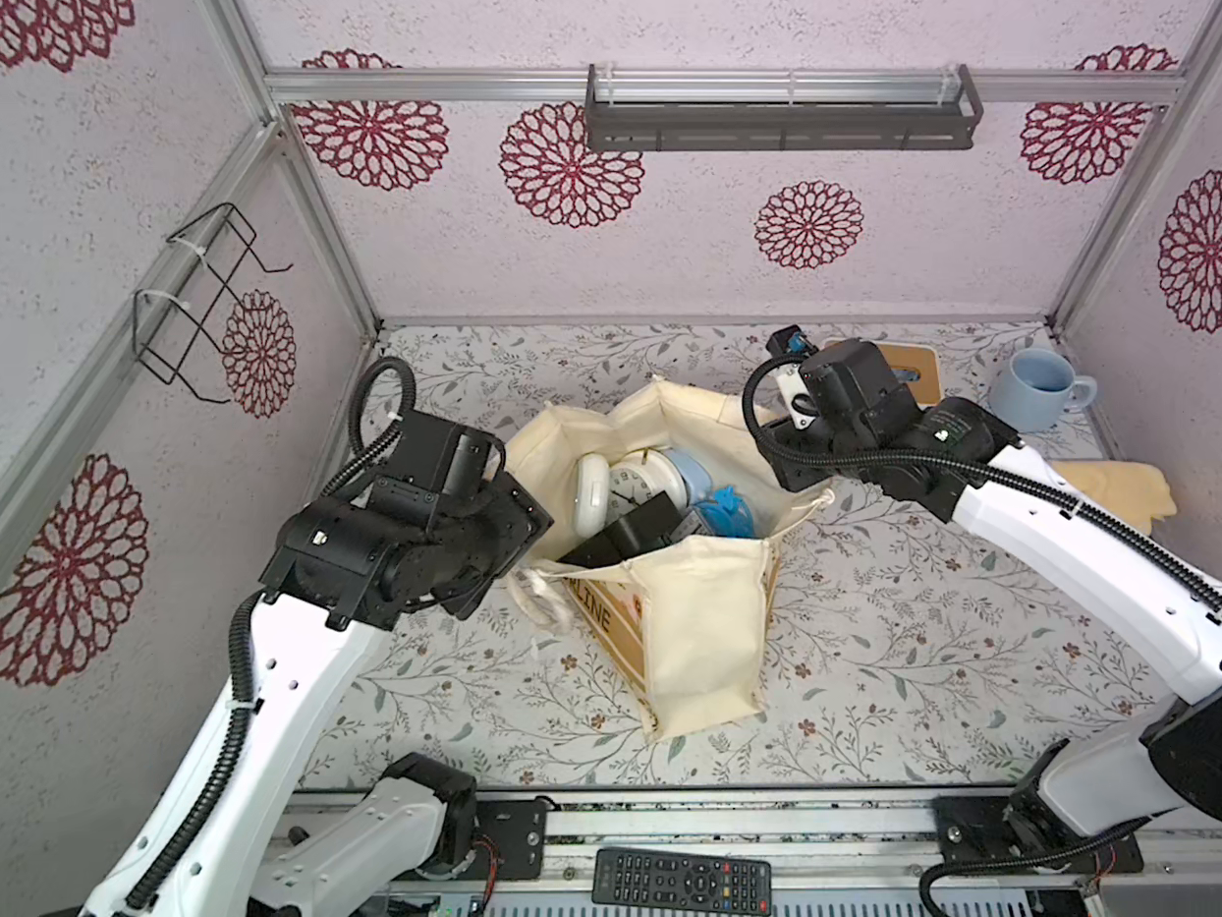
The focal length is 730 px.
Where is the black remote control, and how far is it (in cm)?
(728, 886), 71.9 cm
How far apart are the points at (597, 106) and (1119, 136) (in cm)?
72.7
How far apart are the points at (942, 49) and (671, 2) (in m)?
0.347
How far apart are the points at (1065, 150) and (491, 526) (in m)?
0.941
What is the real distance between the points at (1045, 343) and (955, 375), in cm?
18.5
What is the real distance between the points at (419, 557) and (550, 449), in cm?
30.7
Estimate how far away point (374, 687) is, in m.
0.858
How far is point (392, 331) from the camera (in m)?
1.240
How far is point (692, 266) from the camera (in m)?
1.203
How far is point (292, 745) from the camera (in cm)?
41.2
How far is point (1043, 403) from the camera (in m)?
1.078
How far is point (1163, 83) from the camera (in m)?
0.952
